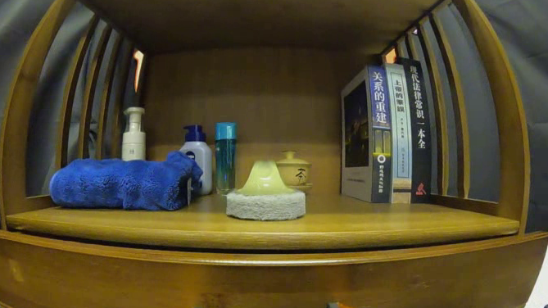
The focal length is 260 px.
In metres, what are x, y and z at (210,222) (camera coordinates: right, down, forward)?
(-0.052, 0.063, 0.204)

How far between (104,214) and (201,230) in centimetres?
12.9

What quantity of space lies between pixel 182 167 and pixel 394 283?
26.5 cm

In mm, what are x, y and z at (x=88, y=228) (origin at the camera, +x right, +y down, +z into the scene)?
(-148, 61, 163)

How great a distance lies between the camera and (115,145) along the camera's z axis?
443mm

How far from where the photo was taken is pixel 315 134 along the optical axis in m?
0.555

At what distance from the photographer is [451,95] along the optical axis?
1.004 ft

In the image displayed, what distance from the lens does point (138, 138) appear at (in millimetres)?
465

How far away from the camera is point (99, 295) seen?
0.408 ft

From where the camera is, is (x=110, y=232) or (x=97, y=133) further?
(x=97, y=133)

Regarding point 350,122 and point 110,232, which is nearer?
point 110,232

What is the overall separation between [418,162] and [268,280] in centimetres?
32.8

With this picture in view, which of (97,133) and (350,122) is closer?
(97,133)

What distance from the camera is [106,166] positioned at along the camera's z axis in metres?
0.265

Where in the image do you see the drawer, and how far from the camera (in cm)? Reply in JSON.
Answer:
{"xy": [260, 292], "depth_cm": 13.1}

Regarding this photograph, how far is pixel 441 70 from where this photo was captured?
346 millimetres

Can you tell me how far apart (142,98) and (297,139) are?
37.7 cm

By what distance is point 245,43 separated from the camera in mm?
561
